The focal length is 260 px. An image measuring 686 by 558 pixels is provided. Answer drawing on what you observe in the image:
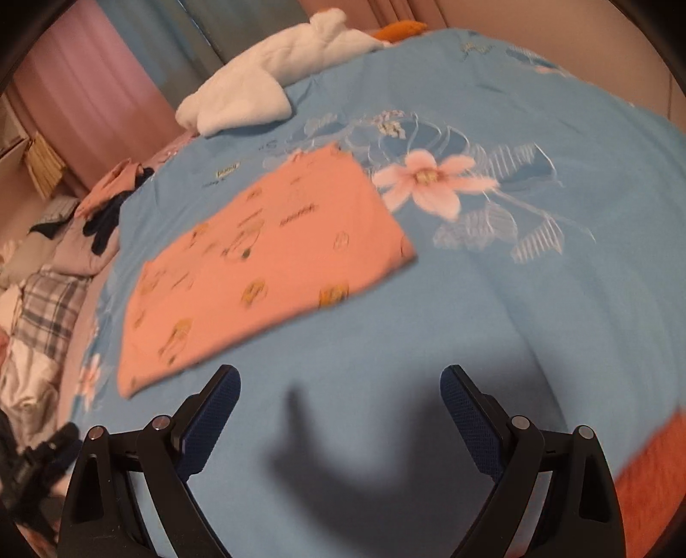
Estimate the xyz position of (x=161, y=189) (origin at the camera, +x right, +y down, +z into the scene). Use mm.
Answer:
(-469, -275, 531)

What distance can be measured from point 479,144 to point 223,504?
36.6 centimetres

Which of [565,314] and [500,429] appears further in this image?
[565,314]

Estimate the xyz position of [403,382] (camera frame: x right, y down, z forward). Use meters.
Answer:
(0.031, 0.044, 0.127)

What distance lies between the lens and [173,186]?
52.4cm

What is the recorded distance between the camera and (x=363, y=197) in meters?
0.204

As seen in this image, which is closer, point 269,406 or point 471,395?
point 471,395

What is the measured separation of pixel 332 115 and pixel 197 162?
1.203ft

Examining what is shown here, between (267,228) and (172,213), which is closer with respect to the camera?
(267,228)

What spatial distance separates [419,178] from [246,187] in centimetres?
26.5

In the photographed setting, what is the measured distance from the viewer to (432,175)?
203 mm

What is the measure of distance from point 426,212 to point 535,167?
4.56 inches

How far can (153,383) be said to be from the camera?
0.679ft

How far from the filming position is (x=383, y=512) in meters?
0.093

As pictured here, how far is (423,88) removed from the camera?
318mm

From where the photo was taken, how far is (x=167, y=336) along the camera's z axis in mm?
232

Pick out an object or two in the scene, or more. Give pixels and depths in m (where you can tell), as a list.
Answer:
- plaid cloth [46, 309]
- garment [261, 262]: 0.223 m
- orange rug [652, 468]
- pink flower [433, 184]: 0.196 m

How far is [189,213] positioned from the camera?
41.2 centimetres
